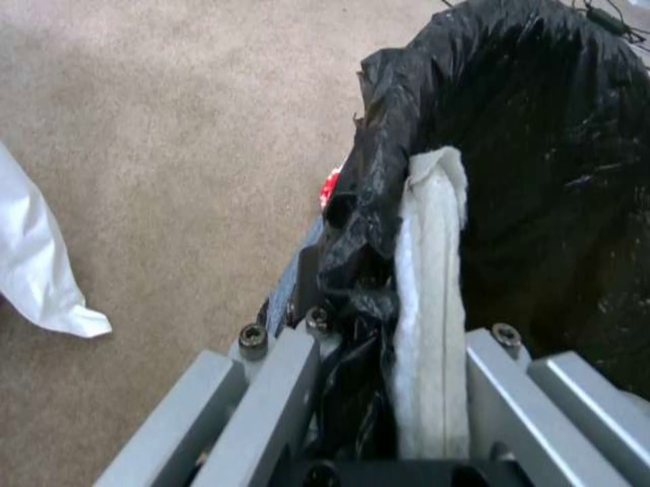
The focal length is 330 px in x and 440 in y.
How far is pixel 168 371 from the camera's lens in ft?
1.39

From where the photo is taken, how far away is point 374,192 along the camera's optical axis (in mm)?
99

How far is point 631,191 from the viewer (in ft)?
0.55

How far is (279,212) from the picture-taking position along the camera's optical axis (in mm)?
596

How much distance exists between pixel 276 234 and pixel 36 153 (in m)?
0.43

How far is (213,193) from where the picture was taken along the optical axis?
593 millimetres

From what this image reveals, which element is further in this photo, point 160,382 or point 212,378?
point 160,382

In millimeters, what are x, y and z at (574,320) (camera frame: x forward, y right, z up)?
(201, 152, -35)

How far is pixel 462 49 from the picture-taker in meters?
0.12

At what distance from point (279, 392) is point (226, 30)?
3.214ft

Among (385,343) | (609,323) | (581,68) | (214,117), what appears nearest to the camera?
(385,343)

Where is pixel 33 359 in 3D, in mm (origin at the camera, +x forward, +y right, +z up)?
(405, -358, -107)

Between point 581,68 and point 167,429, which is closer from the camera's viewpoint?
point 167,429

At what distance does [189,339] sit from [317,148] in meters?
0.40

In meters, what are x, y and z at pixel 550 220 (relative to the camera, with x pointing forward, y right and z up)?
(0.188, 0.128, 0.010)

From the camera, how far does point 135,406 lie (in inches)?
15.63

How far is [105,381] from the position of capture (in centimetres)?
40.6

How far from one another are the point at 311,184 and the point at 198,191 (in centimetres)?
20.9

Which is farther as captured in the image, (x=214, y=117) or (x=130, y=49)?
(x=130, y=49)

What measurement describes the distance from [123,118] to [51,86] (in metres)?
0.17

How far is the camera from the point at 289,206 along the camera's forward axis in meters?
0.61

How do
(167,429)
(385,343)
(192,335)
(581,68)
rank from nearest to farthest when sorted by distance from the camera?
(167,429) < (385,343) < (581,68) < (192,335)
